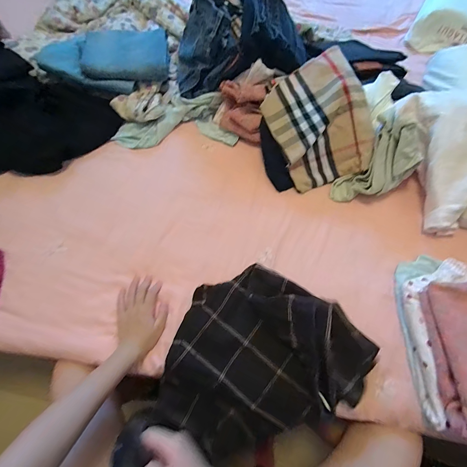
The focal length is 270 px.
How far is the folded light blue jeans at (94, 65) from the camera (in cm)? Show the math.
Edge pixels: (36, 62), (170, 59)
Physical span ≈ 37.7 cm
Apparent span = √((170 − 36)² + (62 − 59)²) = 134 px
Distance = focal length × physical span ÷ apparent span = 270 × 37.7 ÷ 134 = 76.0 cm
